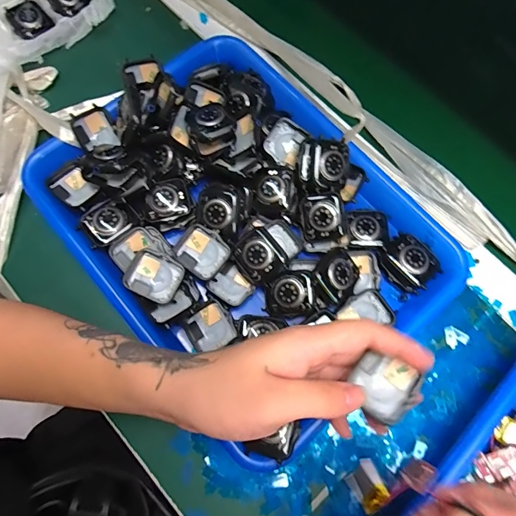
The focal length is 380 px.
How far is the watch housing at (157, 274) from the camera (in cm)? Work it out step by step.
Edges: (131, 262), (178, 288)
Physical size ≈ 4.4 cm
Size in the image = √((178 − 131)² + (288 − 262)²) = 54 px
Depth = focal length × physical size / size in the image = 380 × 4.4 / 54 = 31.0 cm
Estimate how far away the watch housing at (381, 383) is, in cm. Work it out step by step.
Edges: (351, 371), (411, 406)
Physical size ≈ 4.3 cm
Size in the image = √((411 − 351)² + (406 − 371)²) = 69 px
Depth = focal length × physical size / size in the image = 380 × 4.3 / 69 = 23.7 cm
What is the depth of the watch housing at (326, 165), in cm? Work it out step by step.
Edges: (322, 138), (322, 193)
Physical size ≈ 4.8 cm
Size in the image = 193 − 138 = 55 px
Depth = focal length × physical size / size in the image = 380 × 4.8 / 55 = 33.2 cm
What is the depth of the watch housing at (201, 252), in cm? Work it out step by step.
Edges: (182, 236), (222, 267)
Physical size ≈ 4.3 cm
Size in the image = √((222 − 182)² + (267 − 236)²) = 51 px
Depth = focal length × physical size / size in the image = 380 × 4.3 / 51 = 32.0 cm
